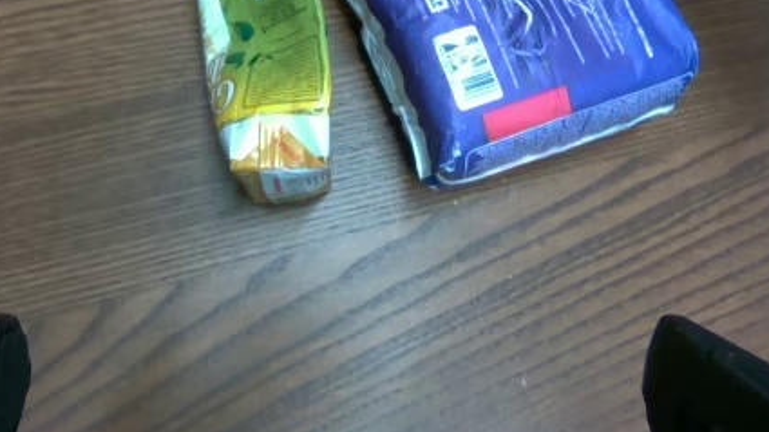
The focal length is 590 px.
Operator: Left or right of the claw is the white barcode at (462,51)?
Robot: Right
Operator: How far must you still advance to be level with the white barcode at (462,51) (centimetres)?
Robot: ~15.8 centimetres
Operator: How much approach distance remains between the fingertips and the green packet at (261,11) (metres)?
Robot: ~0.168 metres
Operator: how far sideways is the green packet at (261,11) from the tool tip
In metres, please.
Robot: Left by 0.026 metres
